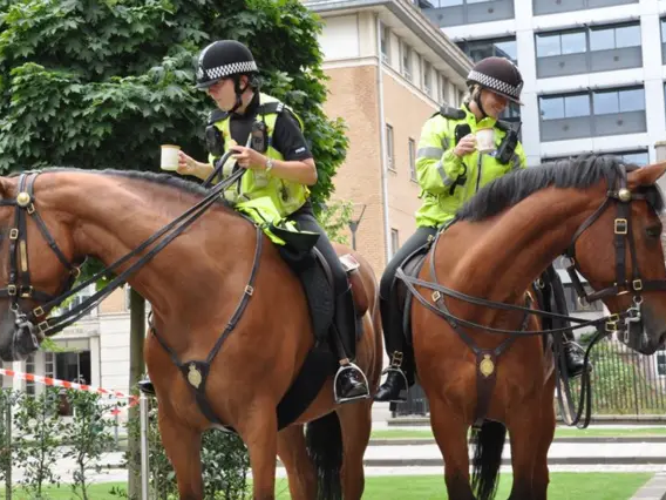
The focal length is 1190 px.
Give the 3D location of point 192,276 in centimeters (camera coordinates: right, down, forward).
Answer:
(-74, 14, 627)

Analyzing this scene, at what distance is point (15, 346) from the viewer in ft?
19.6

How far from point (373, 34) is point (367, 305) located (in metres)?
39.0

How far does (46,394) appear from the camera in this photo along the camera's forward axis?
11.5m

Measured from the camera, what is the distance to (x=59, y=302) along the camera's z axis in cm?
611

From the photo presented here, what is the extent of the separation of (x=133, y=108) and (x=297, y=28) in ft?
8.22

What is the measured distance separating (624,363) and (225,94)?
24112 mm

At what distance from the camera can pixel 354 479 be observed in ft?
27.3

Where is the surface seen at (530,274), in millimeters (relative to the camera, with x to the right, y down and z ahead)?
(1129, 137, 6783)

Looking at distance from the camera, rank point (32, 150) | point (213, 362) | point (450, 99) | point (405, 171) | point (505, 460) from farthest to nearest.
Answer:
point (450, 99) → point (405, 171) → point (505, 460) → point (32, 150) → point (213, 362)

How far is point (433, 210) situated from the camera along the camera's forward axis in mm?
8027

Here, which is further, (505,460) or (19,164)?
(505,460)

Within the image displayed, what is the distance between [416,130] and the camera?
166 feet

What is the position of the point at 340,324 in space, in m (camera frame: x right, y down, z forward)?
(0.05, 0.44, 7.01)

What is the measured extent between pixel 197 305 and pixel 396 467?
14.1m

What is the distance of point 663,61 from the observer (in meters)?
63.9

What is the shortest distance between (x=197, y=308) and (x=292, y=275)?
68cm

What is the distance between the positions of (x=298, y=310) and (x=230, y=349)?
0.62 metres

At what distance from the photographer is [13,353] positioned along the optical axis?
19.8 feet

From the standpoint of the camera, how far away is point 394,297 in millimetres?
7783

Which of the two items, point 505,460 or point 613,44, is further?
point 613,44

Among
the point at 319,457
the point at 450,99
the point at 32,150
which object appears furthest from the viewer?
the point at 450,99

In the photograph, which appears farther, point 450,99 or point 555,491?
point 450,99
